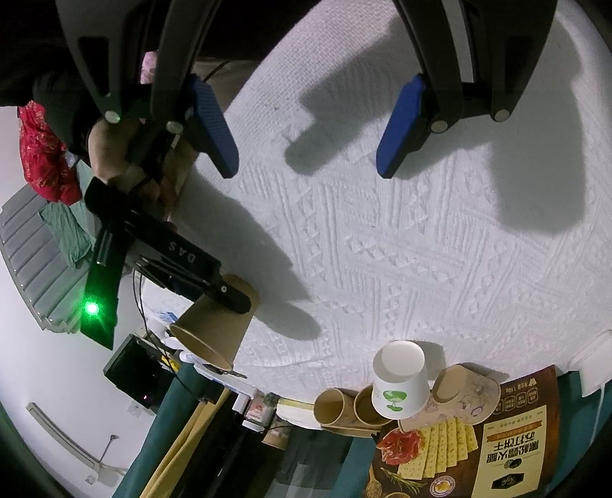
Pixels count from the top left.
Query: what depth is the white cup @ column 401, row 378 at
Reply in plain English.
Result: Somewhere near 0.179 m.
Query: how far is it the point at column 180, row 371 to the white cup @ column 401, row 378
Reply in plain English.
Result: Estimated: 1.139 m.
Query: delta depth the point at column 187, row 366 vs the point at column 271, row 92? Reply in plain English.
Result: Around 0.793 m, I think.
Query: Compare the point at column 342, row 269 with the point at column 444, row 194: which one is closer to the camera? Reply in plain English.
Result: The point at column 444, row 194, I think.
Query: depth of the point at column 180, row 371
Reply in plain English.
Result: About 0.890 m.
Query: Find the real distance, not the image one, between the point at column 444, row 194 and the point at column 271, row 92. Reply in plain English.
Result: Close to 0.119 m.
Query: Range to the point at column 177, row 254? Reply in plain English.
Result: Roughly 0.147 m from the viewpoint.
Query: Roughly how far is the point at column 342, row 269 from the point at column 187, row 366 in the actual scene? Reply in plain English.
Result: Looks like 1.131 m.
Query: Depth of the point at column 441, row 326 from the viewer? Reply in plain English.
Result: I'd estimate 0.188 m.
